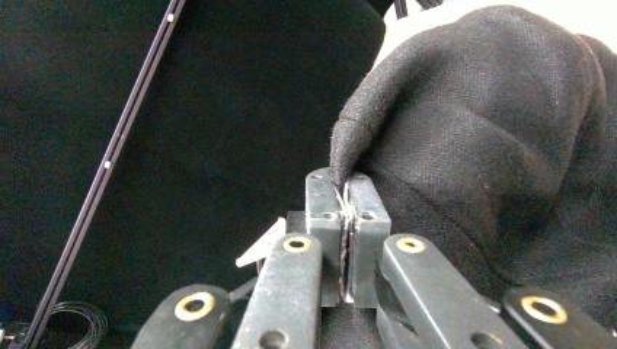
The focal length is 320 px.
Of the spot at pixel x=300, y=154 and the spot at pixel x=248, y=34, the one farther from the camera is the spot at pixel x=300, y=154.
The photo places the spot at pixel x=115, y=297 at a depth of 47.8 inches.
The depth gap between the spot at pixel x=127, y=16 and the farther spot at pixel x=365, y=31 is 16.8 inches.
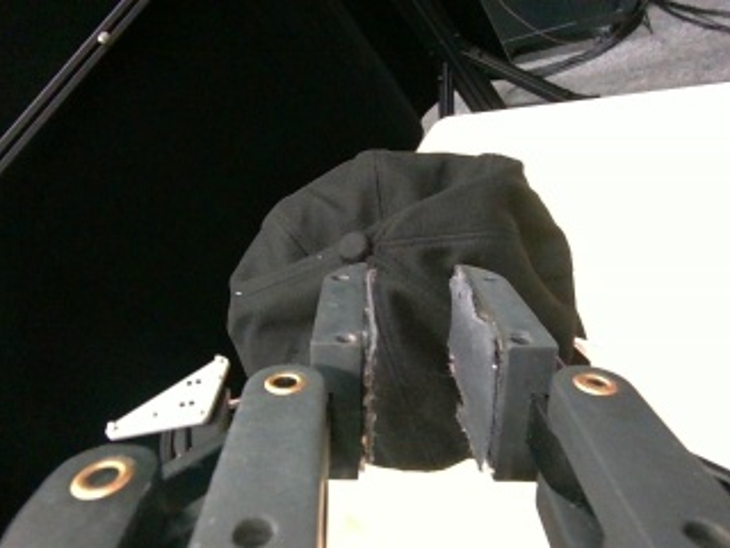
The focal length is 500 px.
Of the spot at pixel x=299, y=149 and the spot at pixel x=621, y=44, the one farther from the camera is the spot at pixel x=621, y=44.
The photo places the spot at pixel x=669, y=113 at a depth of 19.2 inches.
